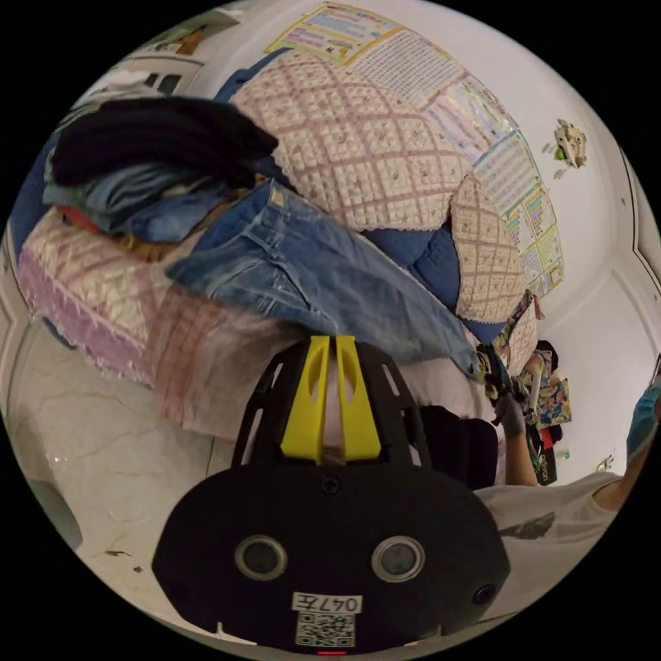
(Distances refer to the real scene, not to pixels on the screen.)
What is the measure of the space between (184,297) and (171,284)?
0.133 ft

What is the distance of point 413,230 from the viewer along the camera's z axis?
0.903 metres

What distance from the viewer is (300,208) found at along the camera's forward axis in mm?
643

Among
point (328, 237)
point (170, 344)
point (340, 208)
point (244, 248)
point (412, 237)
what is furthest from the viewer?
point (412, 237)

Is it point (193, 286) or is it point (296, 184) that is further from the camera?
point (296, 184)

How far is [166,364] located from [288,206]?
64.0 cm

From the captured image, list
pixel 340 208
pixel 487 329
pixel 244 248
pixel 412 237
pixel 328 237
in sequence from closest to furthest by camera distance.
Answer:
pixel 244 248 → pixel 328 237 → pixel 340 208 → pixel 412 237 → pixel 487 329

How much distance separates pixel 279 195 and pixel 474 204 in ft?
3.891

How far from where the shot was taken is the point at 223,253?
0.336m

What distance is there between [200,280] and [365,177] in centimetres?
83.4

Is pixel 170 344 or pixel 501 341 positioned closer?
pixel 170 344

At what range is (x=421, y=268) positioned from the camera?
113.4 centimetres

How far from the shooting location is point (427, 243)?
1019 millimetres

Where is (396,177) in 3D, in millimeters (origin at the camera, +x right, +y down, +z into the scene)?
(306, -759, 716)

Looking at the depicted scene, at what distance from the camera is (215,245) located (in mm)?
333

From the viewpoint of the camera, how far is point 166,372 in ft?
0.748

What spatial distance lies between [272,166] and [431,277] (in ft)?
3.651

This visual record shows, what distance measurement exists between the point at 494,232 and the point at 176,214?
167.8 cm

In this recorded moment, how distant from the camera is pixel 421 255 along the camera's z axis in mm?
1096

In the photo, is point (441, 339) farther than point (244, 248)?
Yes

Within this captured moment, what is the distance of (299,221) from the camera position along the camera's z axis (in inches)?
23.03

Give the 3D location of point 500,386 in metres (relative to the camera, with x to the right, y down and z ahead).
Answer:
(1.239, 0.373, 1.085)

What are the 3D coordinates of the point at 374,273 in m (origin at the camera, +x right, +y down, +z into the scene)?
(0.163, -0.241, 0.712)
